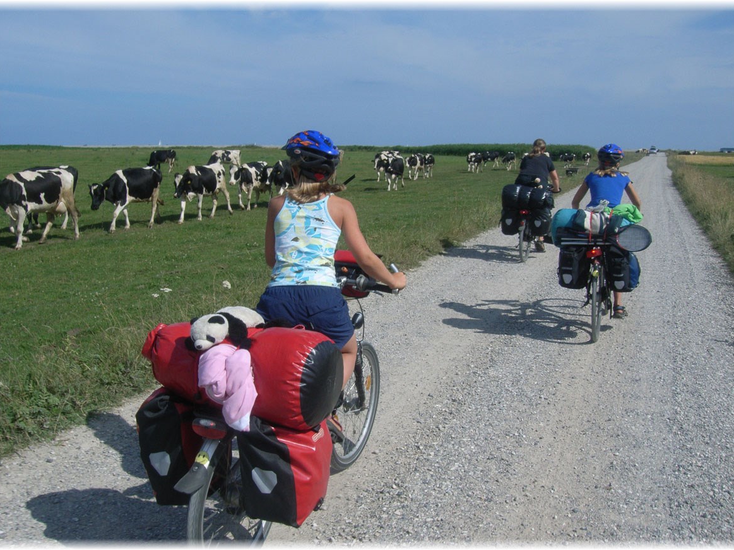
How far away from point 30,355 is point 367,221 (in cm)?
1153

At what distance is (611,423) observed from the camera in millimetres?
4554

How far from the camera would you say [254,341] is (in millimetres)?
2588

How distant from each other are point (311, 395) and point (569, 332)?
4896 millimetres

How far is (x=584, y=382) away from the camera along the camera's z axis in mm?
5362

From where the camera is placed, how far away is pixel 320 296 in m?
3.06

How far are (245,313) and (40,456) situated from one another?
2028 mm

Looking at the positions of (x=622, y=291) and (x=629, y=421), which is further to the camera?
(x=622, y=291)

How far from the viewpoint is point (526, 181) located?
36.9 ft

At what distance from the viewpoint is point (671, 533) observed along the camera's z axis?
3.25m

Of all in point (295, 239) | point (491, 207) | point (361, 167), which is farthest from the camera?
point (361, 167)

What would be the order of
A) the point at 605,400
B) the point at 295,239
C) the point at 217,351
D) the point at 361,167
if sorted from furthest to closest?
the point at 361,167, the point at 605,400, the point at 295,239, the point at 217,351

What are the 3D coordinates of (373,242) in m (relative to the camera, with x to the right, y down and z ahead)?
(0.11, -0.58, 11.33)

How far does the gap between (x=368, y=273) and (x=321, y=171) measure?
61 centimetres

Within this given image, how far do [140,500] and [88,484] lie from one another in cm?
36

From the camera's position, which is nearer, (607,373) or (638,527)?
(638,527)

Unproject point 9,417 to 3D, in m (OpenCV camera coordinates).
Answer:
(-2.31, 0.92, 4.09)

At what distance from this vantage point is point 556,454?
161 inches

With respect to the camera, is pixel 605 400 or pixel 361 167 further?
pixel 361 167

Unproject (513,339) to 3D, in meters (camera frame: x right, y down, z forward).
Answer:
(1.51, 0.67, 6.57)

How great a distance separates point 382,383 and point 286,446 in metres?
2.78

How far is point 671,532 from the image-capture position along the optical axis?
3259mm

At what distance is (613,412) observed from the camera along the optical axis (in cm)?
474
